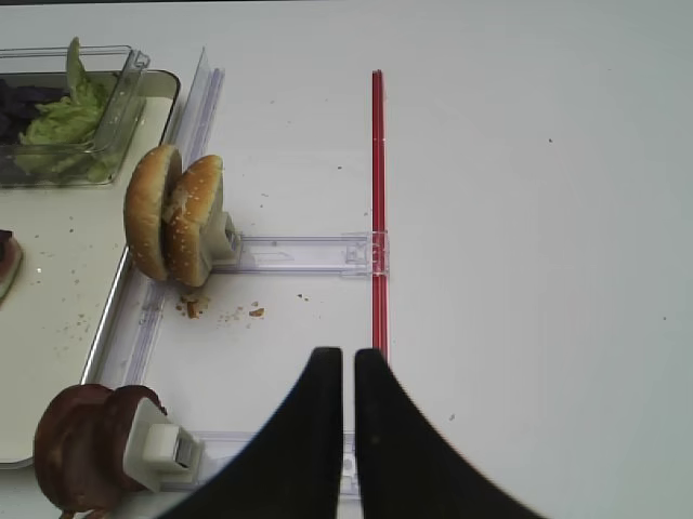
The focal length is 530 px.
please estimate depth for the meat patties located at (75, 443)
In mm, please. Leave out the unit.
258
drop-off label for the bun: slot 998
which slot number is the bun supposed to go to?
The bun goes to slot 998.
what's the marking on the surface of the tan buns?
They're dotted with small pale sesame seeds.
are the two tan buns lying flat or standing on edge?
They're standing on edge, side by side.
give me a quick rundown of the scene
A pale work surface has burger-type items on the left, including buns, dark brown round pieces and a clear container of leafy greens beside a tray. Clear plastic strips and a long thin red strip run across the middle, and the right side is mostly bare. Black gripper fingers come in from the bottom edge.
